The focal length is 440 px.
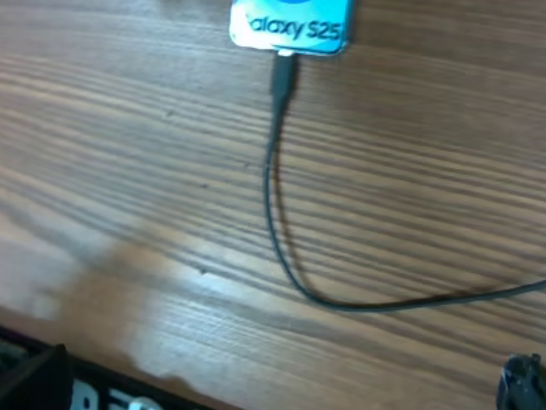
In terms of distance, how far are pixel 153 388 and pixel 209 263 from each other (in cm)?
12.1

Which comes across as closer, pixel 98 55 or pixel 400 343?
pixel 400 343

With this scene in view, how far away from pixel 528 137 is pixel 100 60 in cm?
27.3

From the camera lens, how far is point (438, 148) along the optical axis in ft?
0.809

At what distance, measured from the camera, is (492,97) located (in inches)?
9.17

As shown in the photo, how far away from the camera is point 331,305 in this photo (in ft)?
0.941

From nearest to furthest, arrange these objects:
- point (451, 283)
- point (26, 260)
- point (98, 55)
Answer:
point (451, 283), point (98, 55), point (26, 260)

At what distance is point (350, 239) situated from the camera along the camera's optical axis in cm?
27.4

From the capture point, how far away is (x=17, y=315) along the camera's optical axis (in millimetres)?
385

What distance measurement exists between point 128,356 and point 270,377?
120 mm

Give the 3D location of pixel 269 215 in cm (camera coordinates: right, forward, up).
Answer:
(-0.2, 28.8, -0.7)

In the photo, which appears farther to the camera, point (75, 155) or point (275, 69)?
point (75, 155)

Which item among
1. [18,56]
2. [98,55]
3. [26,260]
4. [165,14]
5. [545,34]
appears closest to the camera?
[545,34]

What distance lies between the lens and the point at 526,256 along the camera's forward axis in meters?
0.242

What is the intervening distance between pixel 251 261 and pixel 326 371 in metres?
0.090

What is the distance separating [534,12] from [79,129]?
29.4cm

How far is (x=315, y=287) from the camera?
28.8 centimetres

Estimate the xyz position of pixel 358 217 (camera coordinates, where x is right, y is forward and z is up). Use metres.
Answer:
(0.052, 0.269, -0.008)

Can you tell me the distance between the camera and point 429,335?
269 mm

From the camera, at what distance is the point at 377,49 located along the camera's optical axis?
0.248 metres

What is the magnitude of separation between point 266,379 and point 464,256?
16.2cm

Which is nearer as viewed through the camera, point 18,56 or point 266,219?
point 266,219

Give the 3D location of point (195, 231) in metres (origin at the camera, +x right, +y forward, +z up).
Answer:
(-0.053, 0.309, -0.019)
